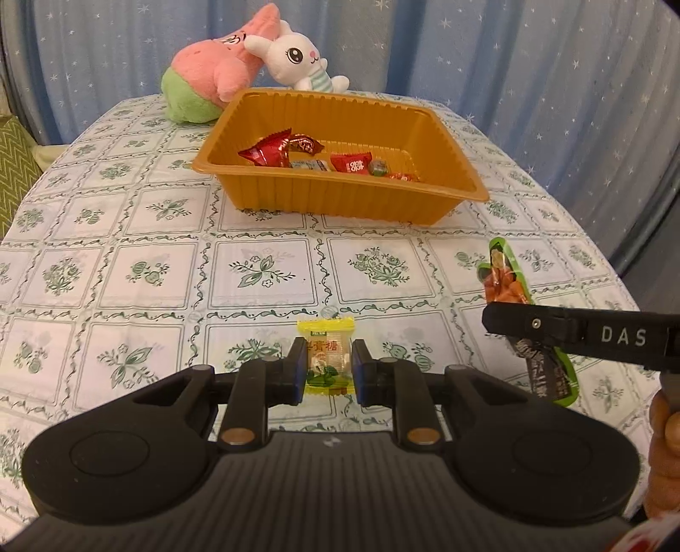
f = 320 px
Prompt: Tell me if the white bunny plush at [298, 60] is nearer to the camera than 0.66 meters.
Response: Yes.

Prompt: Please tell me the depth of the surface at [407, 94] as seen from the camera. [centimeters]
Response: 72.8 centimeters.

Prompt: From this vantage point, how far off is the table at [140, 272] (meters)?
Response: I'd estimate 0.235 meters.

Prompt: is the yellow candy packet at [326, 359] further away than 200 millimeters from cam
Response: No.

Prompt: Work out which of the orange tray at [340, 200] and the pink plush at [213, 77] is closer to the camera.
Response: The orange tray is nearer the lens.

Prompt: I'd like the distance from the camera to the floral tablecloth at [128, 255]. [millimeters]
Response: About 244 millimeters from the camera.

